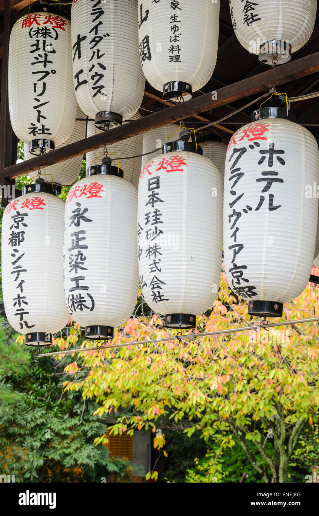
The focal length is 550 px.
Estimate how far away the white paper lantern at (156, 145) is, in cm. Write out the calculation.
Opposite edges: (178, 124), (141, 168)
Physical span ≈ 33.2 cm
Apparent span = √((178 - 141)² + (168 - 124)²) = 57 px
Depth = focal length · physical span / apparent span = 550 · 33.2 / 57 = 320.4 cm
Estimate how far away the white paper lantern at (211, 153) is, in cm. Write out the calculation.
Opposite edges: (197, 138), (224, 172)
Physical span ≈ 24.7 cm
Apparent span = √((224 - 197)² + (172 - 138)²) = 43 px
Depth = focal length · physical span / apparent span = 550 · 24.7 / 43 = 315.9 cm
